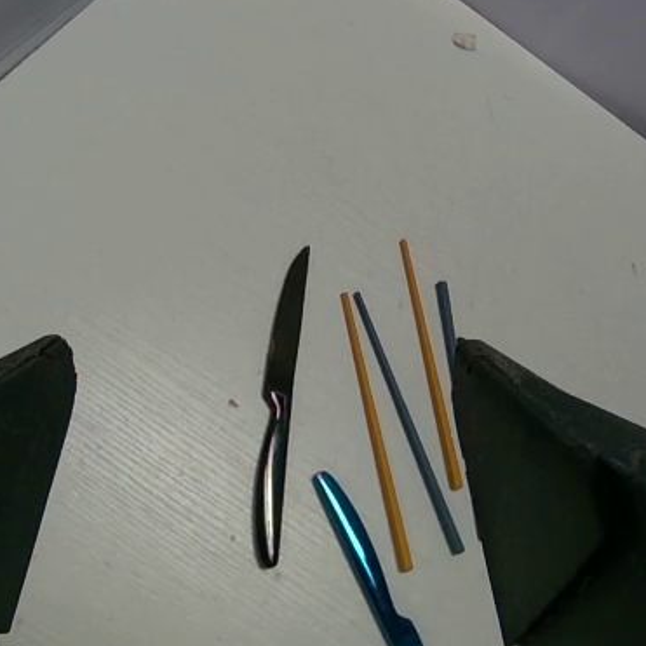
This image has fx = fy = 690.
1. sideways move needed to align with the blue knife @ 399,631? (Unit: centimetres)
right 7
2. In order to align with the blue chopstick @ 446,521, should the arm translate left or right?
right
3. Tell the distance of the fingers tips to the black knife @ 291,300. (Unit: centimetres) Just the number.
33
4. I need the approach-axis distance from the fingertips to the blue chopstick @ 446,521. (Unit: centimetres) Just the number.
8
